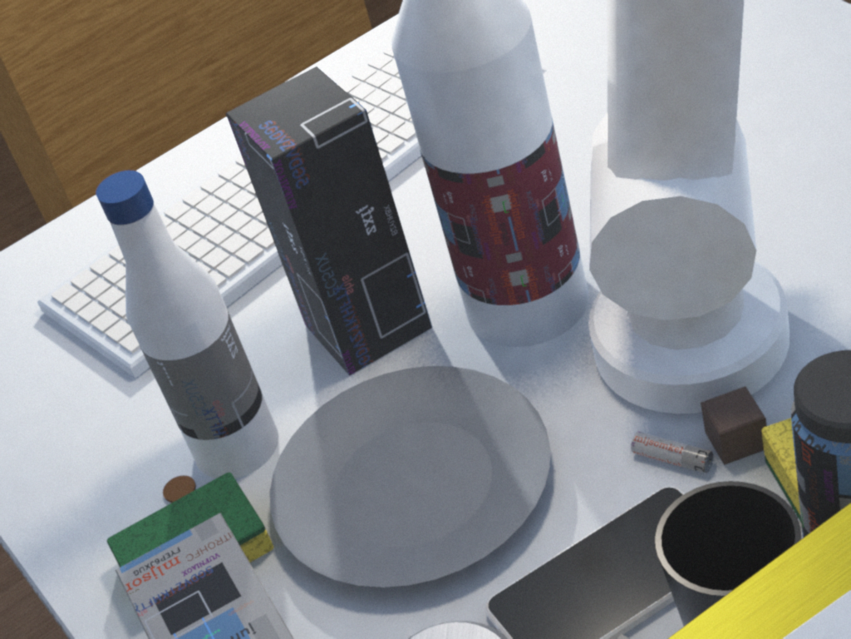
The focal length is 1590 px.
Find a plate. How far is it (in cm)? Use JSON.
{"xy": [410, 476], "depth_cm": 103.0}
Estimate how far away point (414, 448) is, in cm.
104.7
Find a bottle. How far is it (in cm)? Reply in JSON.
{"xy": [188, 337], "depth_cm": 98.3}
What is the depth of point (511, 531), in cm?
96.2
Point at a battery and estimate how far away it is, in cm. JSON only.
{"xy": [671, 452], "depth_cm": 98.4}
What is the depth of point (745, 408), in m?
0.974
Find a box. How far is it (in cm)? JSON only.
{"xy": [332, 217], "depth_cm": 103.4}
